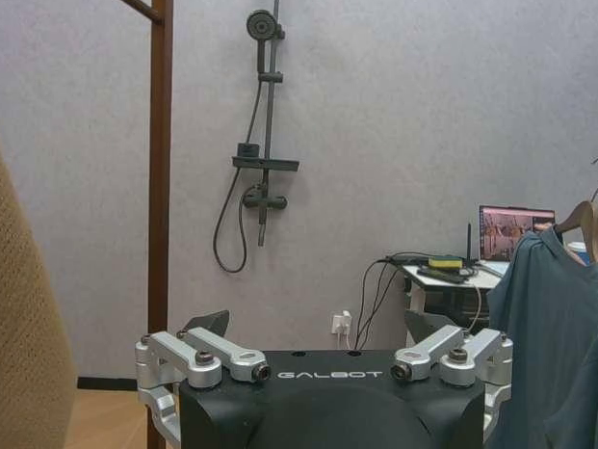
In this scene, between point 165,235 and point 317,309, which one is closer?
point 165,235

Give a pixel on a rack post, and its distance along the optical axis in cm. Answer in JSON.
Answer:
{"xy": [162, 187], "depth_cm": 93.1}

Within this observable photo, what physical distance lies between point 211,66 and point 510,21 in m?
1.32

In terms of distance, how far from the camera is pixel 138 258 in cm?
172.9

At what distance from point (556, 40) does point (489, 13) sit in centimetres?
32.3

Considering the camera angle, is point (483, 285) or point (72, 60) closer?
point (483, 285)

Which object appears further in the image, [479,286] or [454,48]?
[454,48]

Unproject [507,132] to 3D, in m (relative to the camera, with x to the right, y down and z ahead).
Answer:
(0.939, -0.415, 1.709)

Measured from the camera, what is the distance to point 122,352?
1.77 m

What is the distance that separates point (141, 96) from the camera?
5.427ft

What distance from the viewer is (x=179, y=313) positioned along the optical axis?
1.76m

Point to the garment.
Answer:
[552, 332]

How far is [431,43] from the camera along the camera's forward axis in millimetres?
1659

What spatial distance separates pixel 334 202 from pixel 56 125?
1.28m

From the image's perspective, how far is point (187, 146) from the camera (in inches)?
66.22

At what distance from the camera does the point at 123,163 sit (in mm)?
1682

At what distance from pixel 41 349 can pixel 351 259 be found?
1.52 meters

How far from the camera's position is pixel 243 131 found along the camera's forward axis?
168.1 centimetres

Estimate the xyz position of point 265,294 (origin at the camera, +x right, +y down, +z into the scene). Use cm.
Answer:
(-15.7, 32.6, 176.3)
